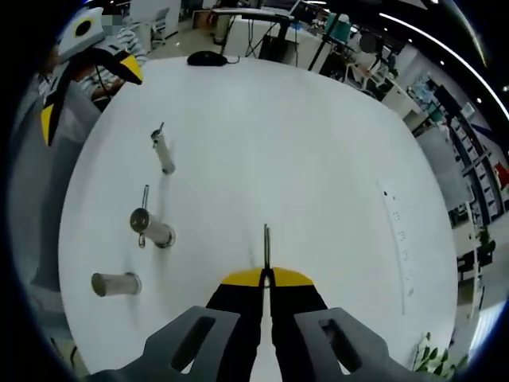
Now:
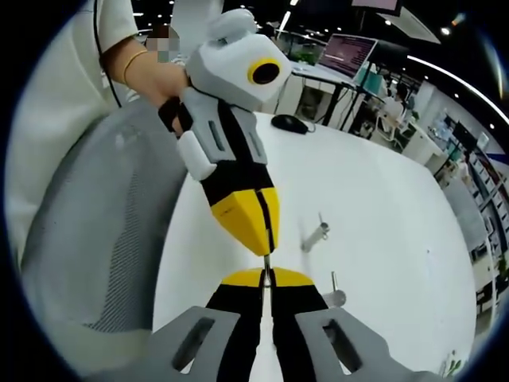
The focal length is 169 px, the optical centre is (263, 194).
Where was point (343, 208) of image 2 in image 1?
[238, 127]
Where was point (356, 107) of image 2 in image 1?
[323, 56]
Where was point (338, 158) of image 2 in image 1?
[256, 82]
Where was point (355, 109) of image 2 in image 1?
[321, 58]
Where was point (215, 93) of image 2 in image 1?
out of view
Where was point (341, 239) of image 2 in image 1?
[223, 160]
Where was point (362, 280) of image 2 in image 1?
[249, 214]
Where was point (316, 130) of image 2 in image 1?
[239, 61]
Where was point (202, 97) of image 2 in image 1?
out of view
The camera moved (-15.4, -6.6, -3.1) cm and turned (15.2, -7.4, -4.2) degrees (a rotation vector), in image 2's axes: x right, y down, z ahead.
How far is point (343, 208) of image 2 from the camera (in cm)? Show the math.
Match in image 1: (238, 127)
Lens distortion: too large to triangulate
Depth ≈ 30.0 cm
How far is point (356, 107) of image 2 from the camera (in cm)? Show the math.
Match in image 1: (323, 56)
Lens distortion: too large to triangulate
Depth ≈ 166.8 cm
